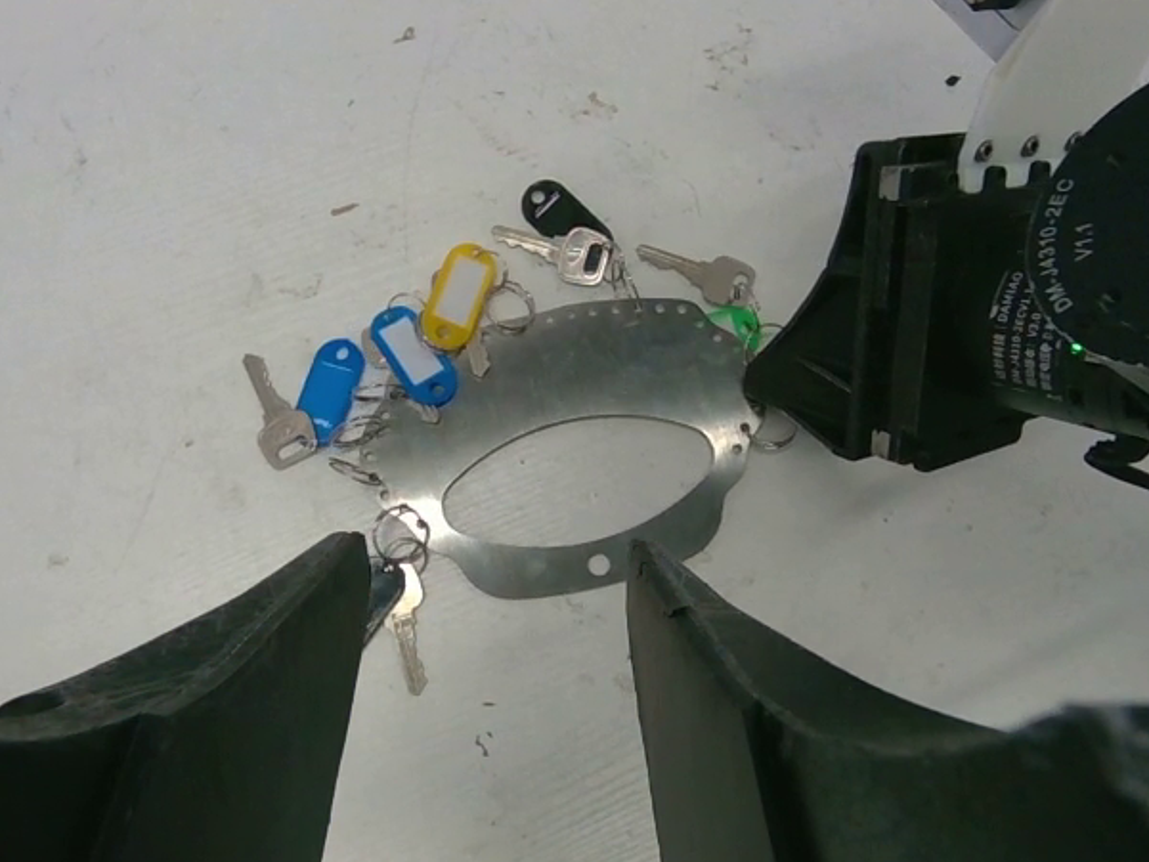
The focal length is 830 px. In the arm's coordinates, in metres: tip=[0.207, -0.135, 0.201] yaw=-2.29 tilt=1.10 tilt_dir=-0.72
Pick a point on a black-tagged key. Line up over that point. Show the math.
Black-tagged key: at (553, 209)
Where the gripper would land: (509, 601)
Gap right in the picture ≈ 0.017 m
Gap up in the picture ≈ 0.172 m
Picture right, in the arm's axes = (cos(yaw), sin(yaw)) = (cos(-2.29), sin(-2.29)) = (-0.659, -0.752)
Picture up, in the arm's axes = (-sin(yaw), cos(yaw)) = (0.752, -0.659)
Move = gap right × picture right + gap up × picture up = 0.017 × (-0.659, -0.752) + 0.172 × (0.752, -0.659) = (0.118, -0.126) m
Goal = tip + move = (0.207, -0.135) + (0.118, -0.126) = (0.325, -0.261) m
Length of the move = √(0.118² + (-0.126)²) = 0.173 m
Lined up to begin with (within 0.02 m)? 0.173 ≥ 0.02, so no
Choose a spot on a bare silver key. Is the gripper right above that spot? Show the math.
Bare silver key: at (287, 446)
Where the gripper would land: (509, 601)
Gap right in the picture ≈ -0.095 m
Gap up in the picture ≈ 0.063 m
Picture right, in the arm's axes = (cos(yaw), sin(yaw)) = (cos(-2.29), sin(-2.29)) = (-0.659, -0.752)
Picture up, in the arm's axes = (-sin(yaw), cos(yaw)) = (0.752, -0.659)
Move = gap right × picture right + gap up × picture up = -0.095 × (-0.659, -0.752) + 0.063 × (0.752, -0.659) = (0.110, 0.030) m
Goal = tip + move = (0.207, -0.135) + (0.110, 0.030) = (0.317, -0.105) m
Length of the move = √(0.110² + 0.030²) = 0.114 m
Lined up (within 0.02 m)? 0.114 ≥ 0.02, so no
